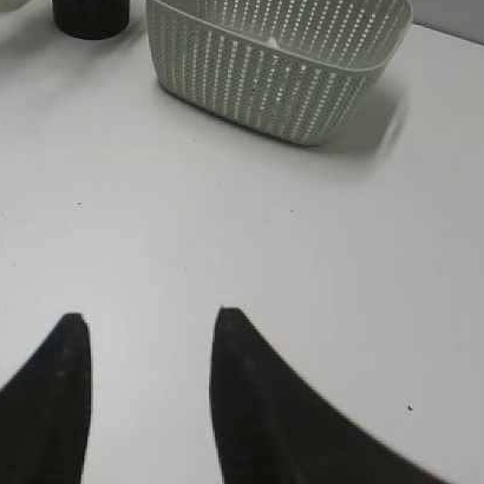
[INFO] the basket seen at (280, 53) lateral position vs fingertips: Right by 9.8 centimetres
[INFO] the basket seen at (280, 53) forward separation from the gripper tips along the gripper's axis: 34.2 centimetres
